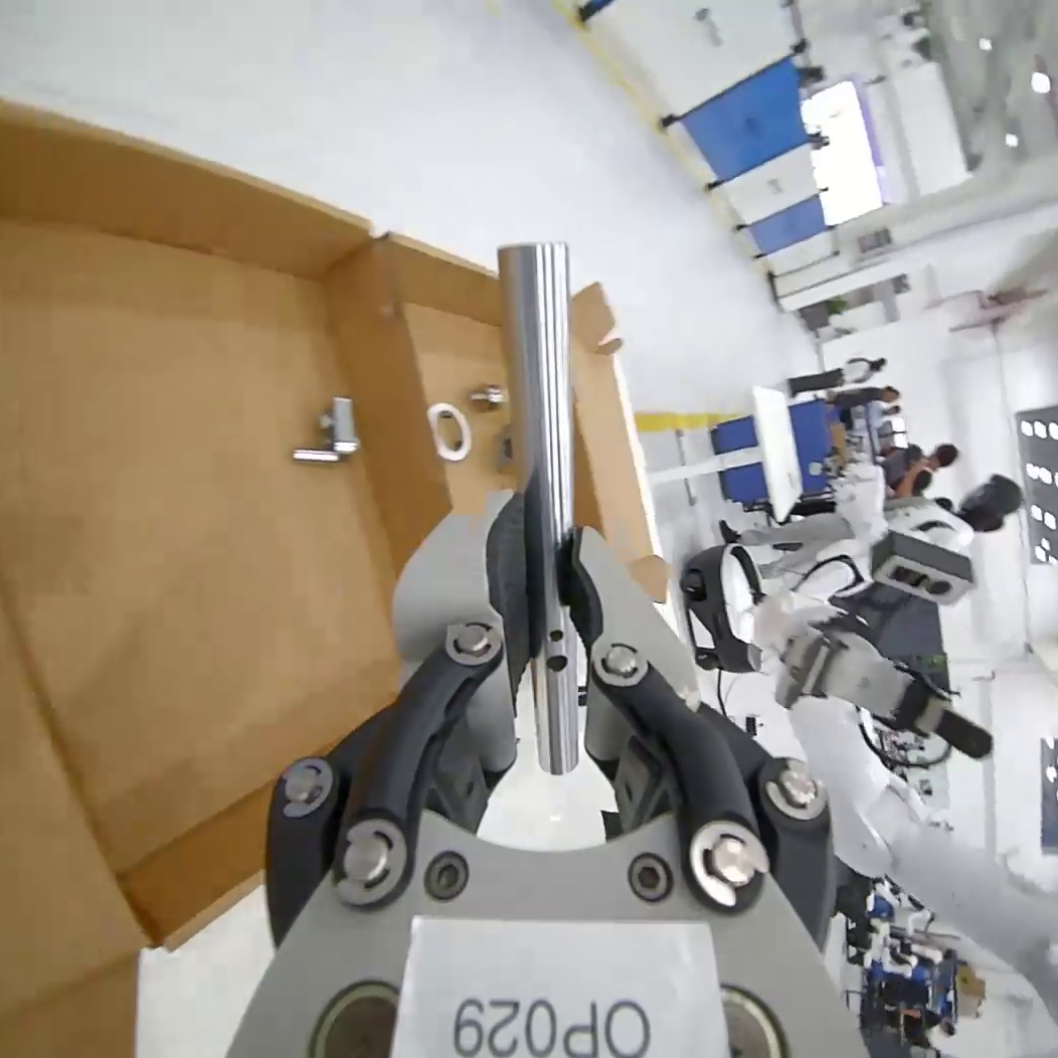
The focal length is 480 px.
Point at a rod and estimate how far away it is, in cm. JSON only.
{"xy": [532, 271], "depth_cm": 10.0}
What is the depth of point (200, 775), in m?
0.23
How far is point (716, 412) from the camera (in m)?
3.81
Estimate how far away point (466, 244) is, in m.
1.57
